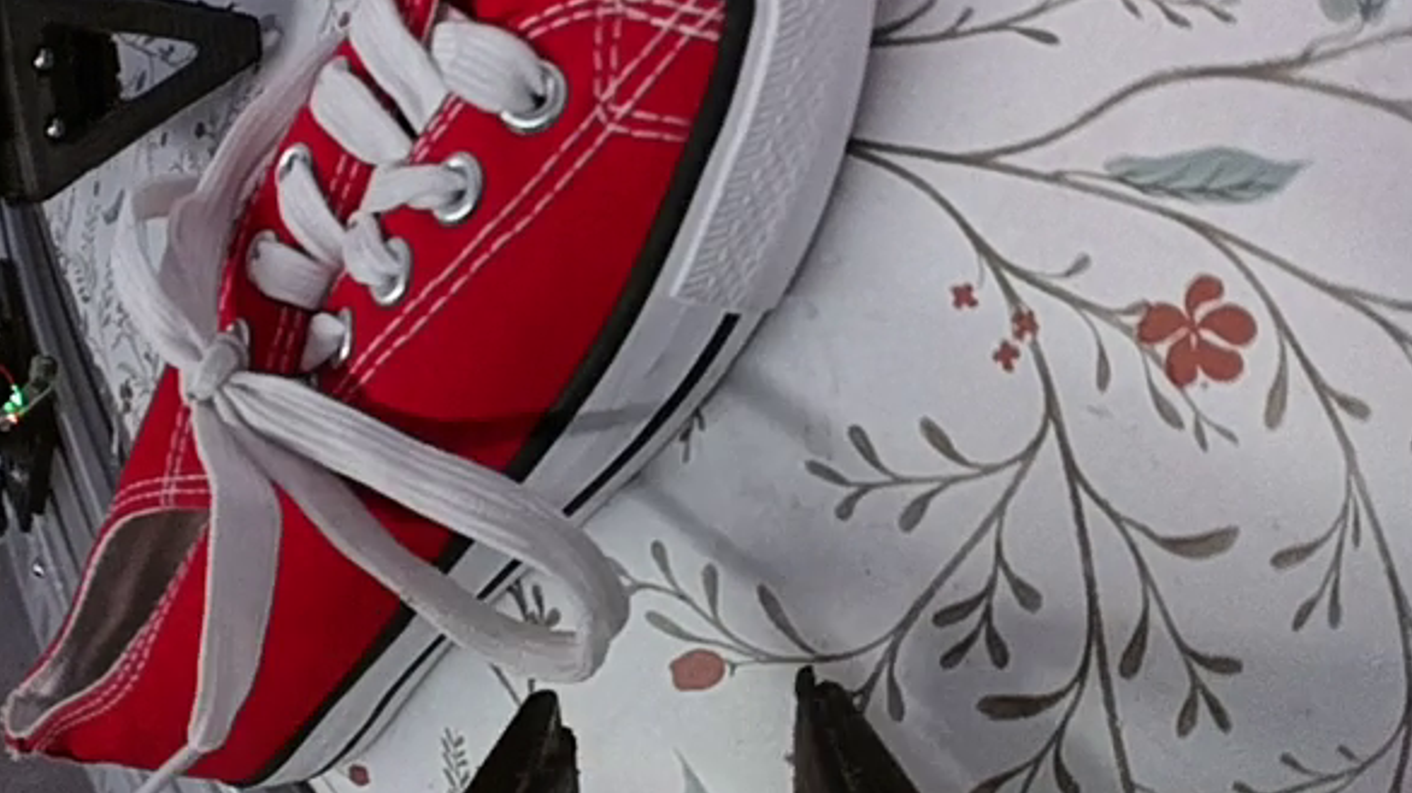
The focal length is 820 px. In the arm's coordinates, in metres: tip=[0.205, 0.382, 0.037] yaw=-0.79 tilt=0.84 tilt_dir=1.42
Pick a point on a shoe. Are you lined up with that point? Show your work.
Shoe: pixel (480, 247)
Spot straight below the gripper: (787, 672)
Gap right in the image ≈ -0.019 m
Gap up in the image ≈ 0.060 m
Image right, in the arm's axes = (cos(yaw), sin(yaw)) = (cos(-0.79), sin(-0.79)) = (0.704, -0.710)
Image up, in the arm's axes = (-sin(yaw), cos(yaw)) = (0.710, 0.704)
Move = gap right * image right + gap up * image up = -0.019 * (0.704, -0.710) + 0.060 * (0.710, 0.704) = (0.029, 0.056) m
Goal = tip + move = (0.205, 0.382) + (0.029, 0.056) = (0.234, 0.438) m
Distance to move = sqrt(0.029^2 + 0.056^2) = 0.063 m
Lined up (within 0.02 m)? 0.063 >= 0.02, so no
